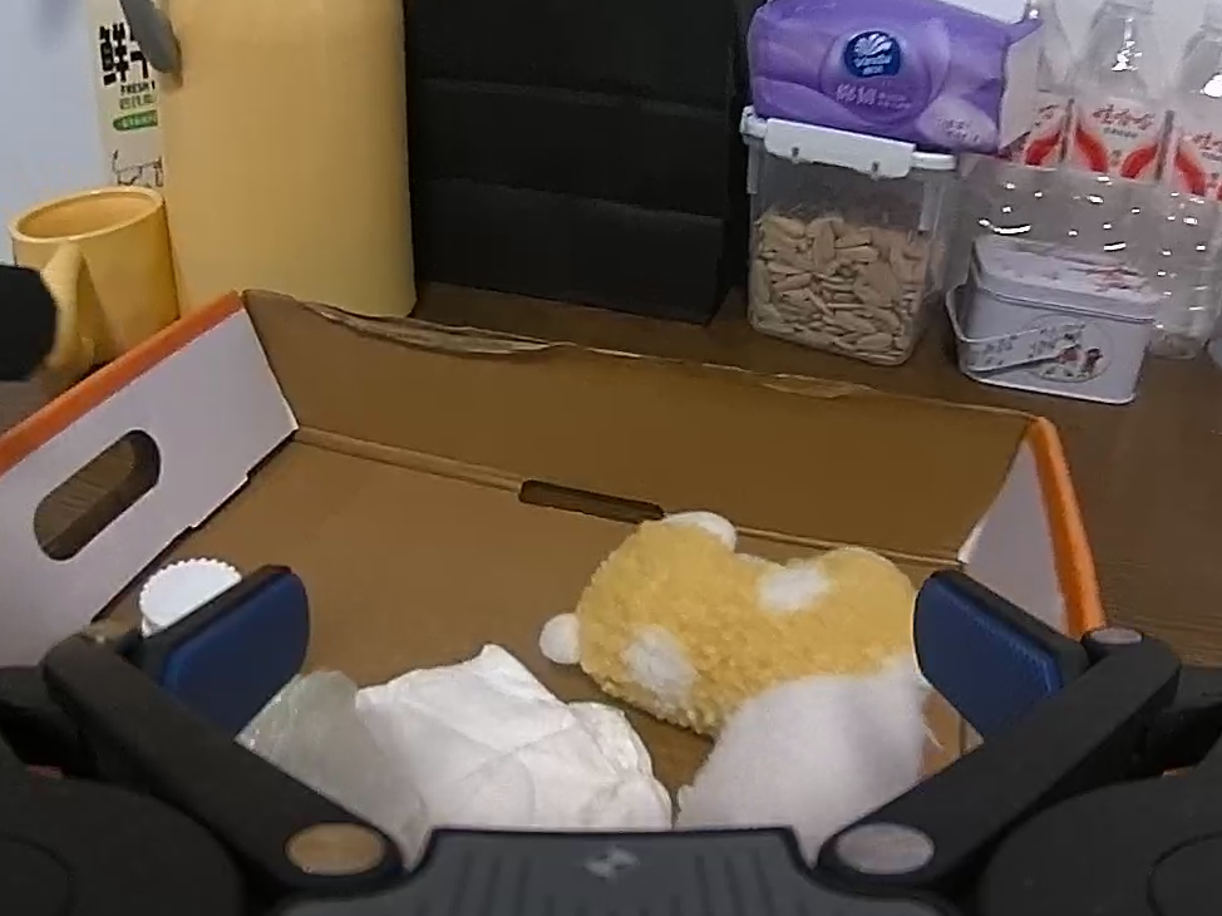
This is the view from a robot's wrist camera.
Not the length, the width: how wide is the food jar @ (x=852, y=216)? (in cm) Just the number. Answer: 10.7
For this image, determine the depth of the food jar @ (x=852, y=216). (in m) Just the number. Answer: 0.472
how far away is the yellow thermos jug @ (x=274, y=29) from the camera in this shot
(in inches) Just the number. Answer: 15.9
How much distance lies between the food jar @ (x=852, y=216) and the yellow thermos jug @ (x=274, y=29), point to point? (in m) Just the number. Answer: 0.304
